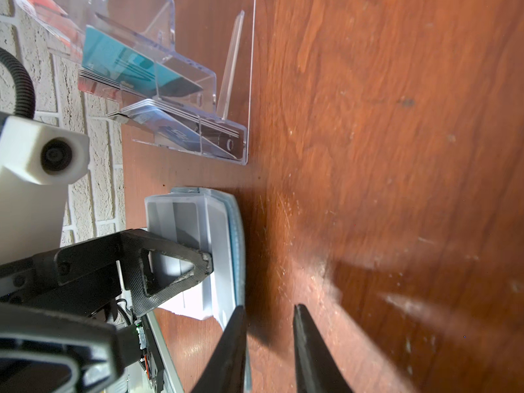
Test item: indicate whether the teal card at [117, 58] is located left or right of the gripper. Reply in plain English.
Pretty sure it's left.

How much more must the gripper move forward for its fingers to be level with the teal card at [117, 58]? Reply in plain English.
7.8 cm.

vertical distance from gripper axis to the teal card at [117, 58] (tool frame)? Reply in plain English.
The teal card at [117, 58] is 9.4 cm up.

